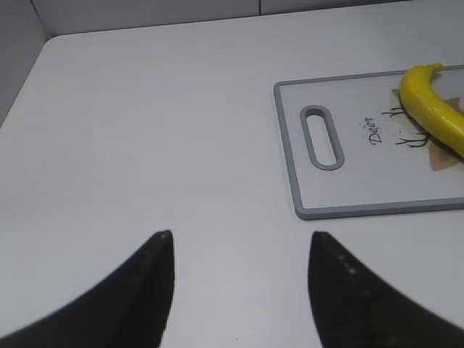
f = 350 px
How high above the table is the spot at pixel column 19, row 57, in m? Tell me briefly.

Its height is 0.030 m.

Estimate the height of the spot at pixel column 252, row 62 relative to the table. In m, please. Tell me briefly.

Its height is 0.000 m.

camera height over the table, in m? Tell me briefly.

The camera is at 0.334 m.

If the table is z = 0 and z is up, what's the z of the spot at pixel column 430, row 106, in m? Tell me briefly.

Its height is 0.039 m.

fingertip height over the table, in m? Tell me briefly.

The drop is 0.221 m.

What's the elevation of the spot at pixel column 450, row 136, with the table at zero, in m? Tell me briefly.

Its height is 0.029 m.

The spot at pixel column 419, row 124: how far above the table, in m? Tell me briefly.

Its height is 0.015 m.

